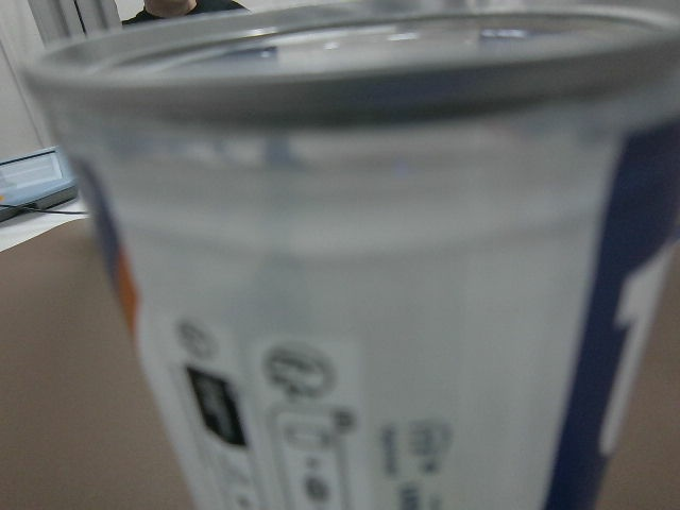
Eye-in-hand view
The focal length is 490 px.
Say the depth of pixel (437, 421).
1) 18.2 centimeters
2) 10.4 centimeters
2
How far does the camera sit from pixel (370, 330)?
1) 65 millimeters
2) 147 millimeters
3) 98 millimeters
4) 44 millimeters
3
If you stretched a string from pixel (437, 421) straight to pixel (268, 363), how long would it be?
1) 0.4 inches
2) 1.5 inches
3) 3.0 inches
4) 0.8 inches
2
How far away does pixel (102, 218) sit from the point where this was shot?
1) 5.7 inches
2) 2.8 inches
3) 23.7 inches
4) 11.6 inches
1
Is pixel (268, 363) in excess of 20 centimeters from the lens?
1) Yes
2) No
2
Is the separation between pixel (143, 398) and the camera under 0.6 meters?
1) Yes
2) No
1
